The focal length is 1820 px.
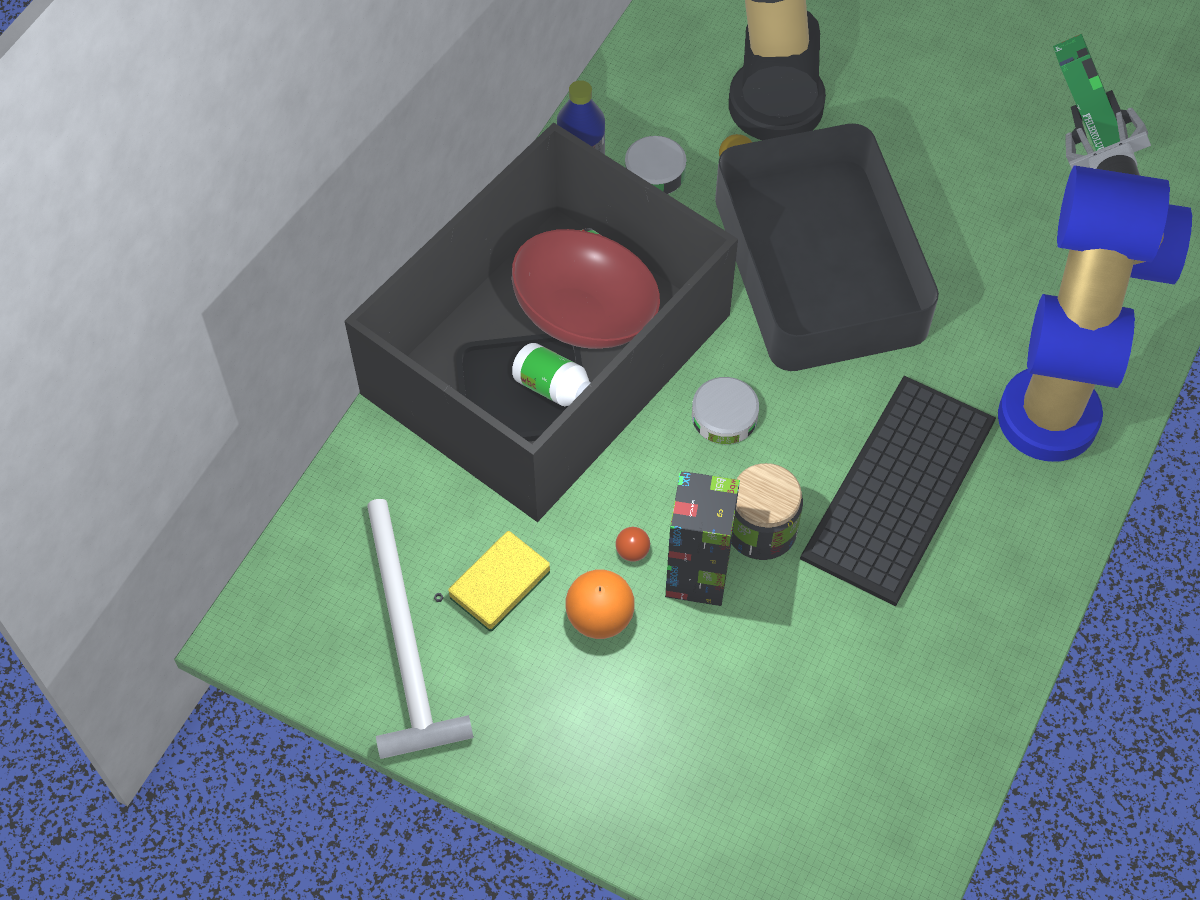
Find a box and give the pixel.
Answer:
[701, 537]

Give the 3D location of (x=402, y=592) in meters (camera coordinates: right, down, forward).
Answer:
(-0.238, 0.172, 2.194)

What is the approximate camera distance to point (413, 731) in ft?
6.893

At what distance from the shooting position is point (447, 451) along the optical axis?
2298 mm

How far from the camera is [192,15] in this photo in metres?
2.227

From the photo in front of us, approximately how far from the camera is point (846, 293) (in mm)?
2436

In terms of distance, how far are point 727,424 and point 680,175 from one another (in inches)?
16.00

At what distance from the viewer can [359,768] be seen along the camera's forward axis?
309.3cm

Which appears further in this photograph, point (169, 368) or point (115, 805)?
point (115, 805)

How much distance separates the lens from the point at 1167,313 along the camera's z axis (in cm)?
242.3

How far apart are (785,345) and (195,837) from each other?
4.567 feet

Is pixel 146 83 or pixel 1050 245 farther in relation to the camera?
pixel 1050 245

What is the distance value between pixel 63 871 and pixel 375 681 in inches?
44.47

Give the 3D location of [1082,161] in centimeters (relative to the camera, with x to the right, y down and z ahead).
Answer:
(62.8, -37.6, 236.5)

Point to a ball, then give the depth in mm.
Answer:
[632,544], 2205 mm

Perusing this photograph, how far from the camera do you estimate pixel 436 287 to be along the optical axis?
7.681ft

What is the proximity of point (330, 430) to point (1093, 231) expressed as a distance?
154.1cm

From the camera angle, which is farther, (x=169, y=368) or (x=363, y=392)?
(x=169, y=368)

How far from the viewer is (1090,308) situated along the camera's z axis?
6.958ft
